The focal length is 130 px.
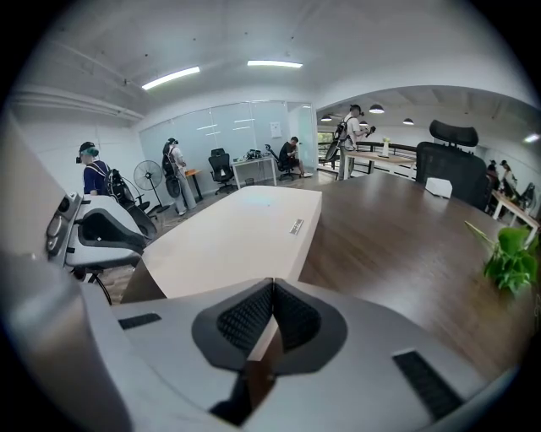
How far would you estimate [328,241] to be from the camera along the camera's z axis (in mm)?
246

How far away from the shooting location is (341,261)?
19.8 centimetres

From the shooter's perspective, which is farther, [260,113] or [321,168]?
[321,168]

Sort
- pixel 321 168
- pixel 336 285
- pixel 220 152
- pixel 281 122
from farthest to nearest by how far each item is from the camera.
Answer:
pixel 321 168 → pixel 281 122 → pixel 220 152 → pixel 336 285

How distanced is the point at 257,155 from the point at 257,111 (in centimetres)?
165.3

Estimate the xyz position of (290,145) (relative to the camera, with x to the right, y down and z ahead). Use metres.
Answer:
(0.457, -1.874, 3.101)

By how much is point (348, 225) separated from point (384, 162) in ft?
6.357

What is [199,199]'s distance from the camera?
317.7 cm

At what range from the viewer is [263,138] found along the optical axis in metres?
3.408

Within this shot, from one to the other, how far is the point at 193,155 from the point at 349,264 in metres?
4.075

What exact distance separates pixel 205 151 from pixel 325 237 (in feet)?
12.808

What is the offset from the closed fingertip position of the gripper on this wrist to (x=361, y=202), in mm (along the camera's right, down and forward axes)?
(288, -96, 252)

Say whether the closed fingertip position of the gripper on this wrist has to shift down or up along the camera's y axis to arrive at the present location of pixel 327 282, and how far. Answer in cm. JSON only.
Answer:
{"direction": "down", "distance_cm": 4.7}

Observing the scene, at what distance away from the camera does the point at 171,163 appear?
1.966 metres

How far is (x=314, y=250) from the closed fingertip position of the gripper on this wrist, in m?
0.154

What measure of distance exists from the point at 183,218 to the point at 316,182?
3.130 meters

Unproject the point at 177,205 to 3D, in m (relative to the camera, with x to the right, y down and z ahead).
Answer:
(-2.003, -0.230, 2.324)

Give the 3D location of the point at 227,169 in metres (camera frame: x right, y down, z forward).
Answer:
(-1.157, -1.211, 3.058)

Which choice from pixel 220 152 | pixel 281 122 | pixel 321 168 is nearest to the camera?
pixel 220 152

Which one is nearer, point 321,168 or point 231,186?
point 231,186

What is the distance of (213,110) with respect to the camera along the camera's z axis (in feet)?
8.736

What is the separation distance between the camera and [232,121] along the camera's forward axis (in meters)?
2.946

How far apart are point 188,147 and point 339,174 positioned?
392.5cm

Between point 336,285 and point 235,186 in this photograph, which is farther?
point 235,186

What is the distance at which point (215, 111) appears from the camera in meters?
2.697

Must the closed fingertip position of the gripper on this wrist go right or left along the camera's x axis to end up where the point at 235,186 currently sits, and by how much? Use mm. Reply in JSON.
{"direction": "left", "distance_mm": 1104}

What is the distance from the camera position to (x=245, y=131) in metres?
3.172
